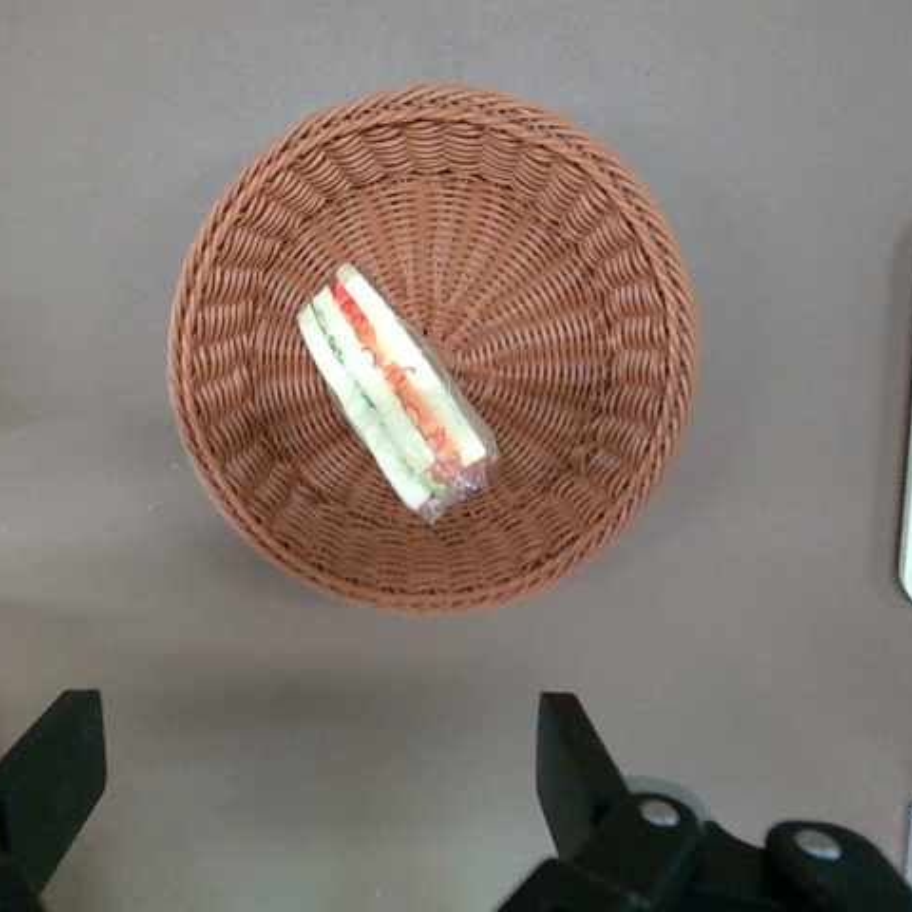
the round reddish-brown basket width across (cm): 29.2
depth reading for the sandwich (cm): 36.7
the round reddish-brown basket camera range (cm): 41.2
